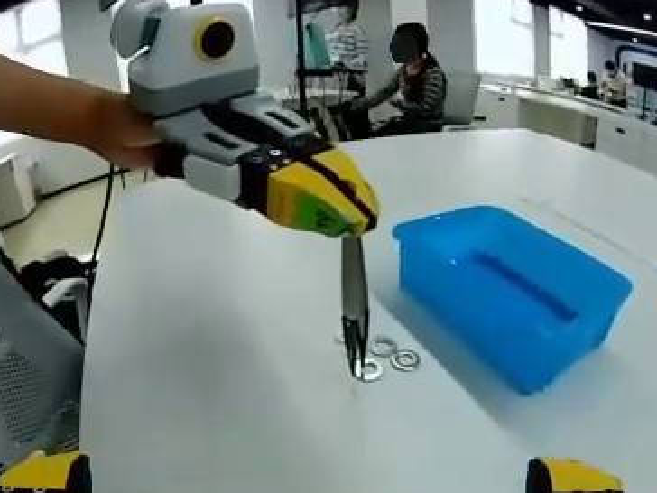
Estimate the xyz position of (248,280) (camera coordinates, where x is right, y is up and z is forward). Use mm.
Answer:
(-73, -31, 342)

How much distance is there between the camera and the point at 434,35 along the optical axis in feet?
12.11

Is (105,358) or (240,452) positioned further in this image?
(105,358)

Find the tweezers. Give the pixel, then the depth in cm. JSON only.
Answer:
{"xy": [354, 302], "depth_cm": 19.3}

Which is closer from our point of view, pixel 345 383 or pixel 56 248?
pixel 345 383

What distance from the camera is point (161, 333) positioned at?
27.8 cm

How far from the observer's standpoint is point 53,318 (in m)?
0.25

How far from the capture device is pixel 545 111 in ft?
8.82

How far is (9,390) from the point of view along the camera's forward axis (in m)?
0.18

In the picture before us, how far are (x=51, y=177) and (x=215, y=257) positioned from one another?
175.68 inches

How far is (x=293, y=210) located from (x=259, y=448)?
0.419 feet

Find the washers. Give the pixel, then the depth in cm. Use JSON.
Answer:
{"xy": [403, 360], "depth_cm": 24.1}

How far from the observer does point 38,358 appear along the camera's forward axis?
0.22 m

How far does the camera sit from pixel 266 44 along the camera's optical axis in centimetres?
395.5

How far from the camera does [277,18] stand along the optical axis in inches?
152.68

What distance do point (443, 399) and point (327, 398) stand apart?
0.07 metres

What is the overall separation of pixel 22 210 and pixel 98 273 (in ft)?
12.89

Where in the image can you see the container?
(509, 295)

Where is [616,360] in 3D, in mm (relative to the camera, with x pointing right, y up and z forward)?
(218, -77, 217)

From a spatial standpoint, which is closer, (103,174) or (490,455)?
(490,455)
